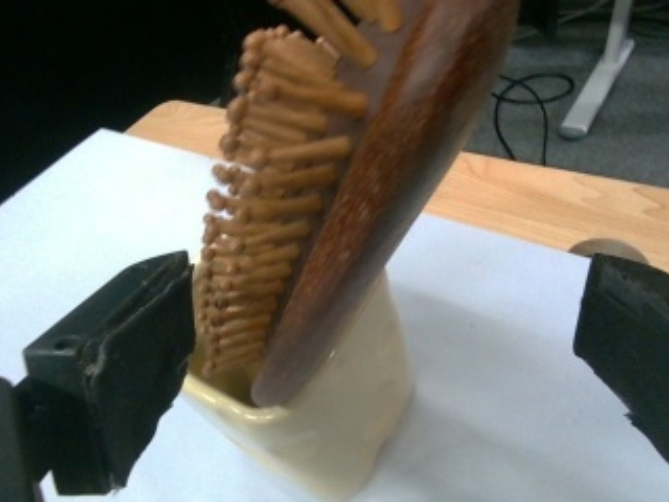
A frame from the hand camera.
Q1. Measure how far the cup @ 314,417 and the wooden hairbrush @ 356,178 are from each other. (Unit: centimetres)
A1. 10.6 centimeters

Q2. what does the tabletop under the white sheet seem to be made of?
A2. light wood or wood laminate

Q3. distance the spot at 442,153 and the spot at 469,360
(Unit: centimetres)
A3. 20.7 centimeters

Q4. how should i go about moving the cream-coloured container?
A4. take out what's in it first, then grip it gently by the sides so it doesn't tip or chip.

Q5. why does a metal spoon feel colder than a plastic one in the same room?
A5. metal conducts heat away from your hand faster than plastic does.

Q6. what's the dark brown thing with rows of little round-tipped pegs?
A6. it's a hairbrush, resting head down.

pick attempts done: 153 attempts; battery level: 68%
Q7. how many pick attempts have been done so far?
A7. 153 attempts

